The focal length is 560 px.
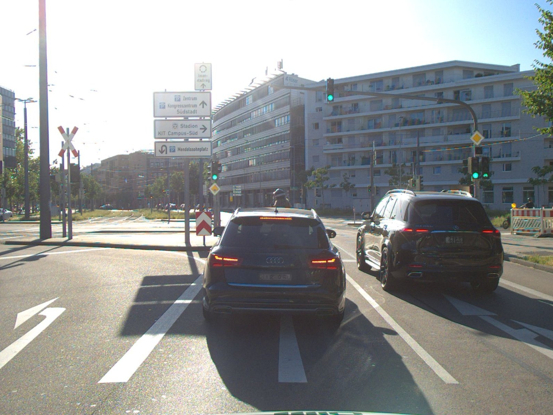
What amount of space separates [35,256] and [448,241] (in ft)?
43.0

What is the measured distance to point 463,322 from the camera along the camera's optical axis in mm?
7543

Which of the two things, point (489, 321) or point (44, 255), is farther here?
point (44, 255)

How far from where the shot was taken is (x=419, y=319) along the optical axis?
7590mm

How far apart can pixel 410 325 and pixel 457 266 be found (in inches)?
90.8

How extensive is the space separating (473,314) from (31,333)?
587 centimetres

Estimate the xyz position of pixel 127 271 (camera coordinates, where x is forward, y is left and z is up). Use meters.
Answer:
(12.77, 3.39, -1.38)

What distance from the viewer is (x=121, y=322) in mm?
7282

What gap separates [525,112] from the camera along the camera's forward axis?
13.1 meters

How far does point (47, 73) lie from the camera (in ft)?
80.7

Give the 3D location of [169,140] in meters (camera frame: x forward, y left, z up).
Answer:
(19.78, 3.76, 2.25)

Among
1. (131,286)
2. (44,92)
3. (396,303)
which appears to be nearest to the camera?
(396,303)

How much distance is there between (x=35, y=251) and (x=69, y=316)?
12.2 metres

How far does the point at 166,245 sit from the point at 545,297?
12191 mm

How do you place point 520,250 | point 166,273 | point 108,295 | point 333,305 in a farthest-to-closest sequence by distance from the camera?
point 520,250 → point 166,273 → point 108,295 → point 333,305

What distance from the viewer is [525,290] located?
1011cm

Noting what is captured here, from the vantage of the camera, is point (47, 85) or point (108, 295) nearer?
point (108, 295)

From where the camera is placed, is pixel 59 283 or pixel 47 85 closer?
pixel 59 283

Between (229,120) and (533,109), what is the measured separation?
1000 cm

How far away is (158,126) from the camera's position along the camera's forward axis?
19.3m

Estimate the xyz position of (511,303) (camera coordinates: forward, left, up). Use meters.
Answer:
(8.82, -3.75, -1.46)

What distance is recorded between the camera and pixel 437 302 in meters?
8.94

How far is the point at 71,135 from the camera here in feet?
76.4
